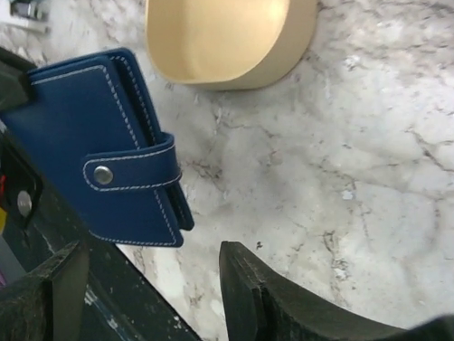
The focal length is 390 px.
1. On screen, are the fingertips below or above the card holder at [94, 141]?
below
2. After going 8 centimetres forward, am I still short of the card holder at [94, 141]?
no
